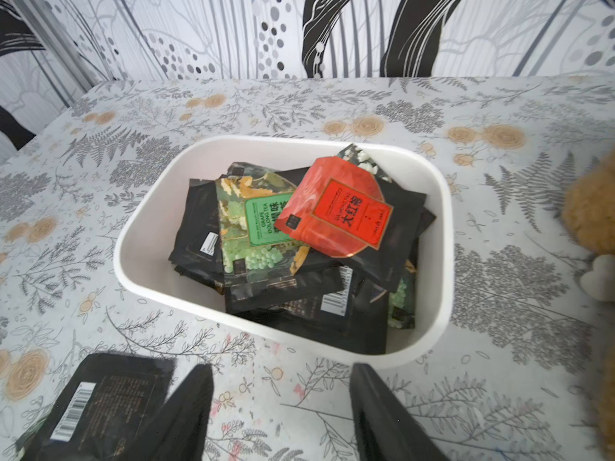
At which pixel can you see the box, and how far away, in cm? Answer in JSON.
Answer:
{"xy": [124, 271], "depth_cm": 18.2}

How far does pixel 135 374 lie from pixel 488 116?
44.8 centimetres

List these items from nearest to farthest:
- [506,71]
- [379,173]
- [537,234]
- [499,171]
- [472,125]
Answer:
[379,173] → [537,234] → [499,171] → [472,125] → [506,71]

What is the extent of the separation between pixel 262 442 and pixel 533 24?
506mm

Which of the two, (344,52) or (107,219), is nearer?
(107,219)

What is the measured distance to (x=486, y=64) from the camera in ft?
1.247

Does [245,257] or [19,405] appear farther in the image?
[19,405]

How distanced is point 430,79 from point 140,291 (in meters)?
0.433

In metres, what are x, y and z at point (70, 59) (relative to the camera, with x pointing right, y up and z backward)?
(-0.524, 0.353, -0.518)

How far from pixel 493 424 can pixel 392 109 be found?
0.323 meters

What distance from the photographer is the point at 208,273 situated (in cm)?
18.9

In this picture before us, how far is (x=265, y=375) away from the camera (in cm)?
19.7

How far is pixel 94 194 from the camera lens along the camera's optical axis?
1.086ft

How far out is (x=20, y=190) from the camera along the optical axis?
35.3cm

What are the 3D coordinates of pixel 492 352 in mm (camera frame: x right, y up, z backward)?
(129, -80, -196)

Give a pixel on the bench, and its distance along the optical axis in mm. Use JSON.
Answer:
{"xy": [35, 246], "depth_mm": 290}

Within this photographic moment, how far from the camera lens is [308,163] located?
0.824 ft

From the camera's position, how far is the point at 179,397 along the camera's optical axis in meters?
0.071

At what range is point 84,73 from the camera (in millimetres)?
542
